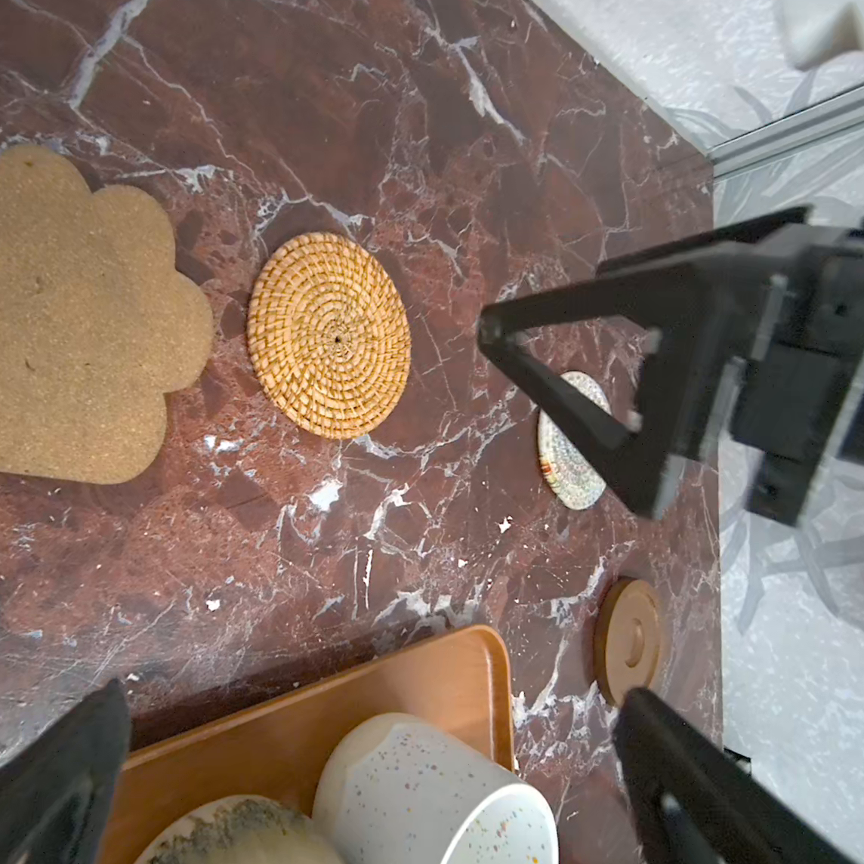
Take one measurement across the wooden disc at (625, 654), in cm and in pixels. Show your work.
Real span ≈ 10.9 cm
Endpoints: (612, 705), (645, 580)
Span in the image = √((645 − 612)² + (705 − 580)²) = 129 px
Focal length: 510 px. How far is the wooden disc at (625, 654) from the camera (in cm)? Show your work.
Distance from the camera = focal length × real span / span in the image = 510 × 10.9 / 129 = 43.1 cm
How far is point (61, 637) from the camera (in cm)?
20.7
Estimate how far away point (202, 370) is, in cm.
24.4
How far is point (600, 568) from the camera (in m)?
0.452
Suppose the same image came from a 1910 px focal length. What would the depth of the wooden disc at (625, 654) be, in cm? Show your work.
Distance from the camera = focal length × real span / span in the image = 1910 × 10.9 / 129 = 161.4 cm
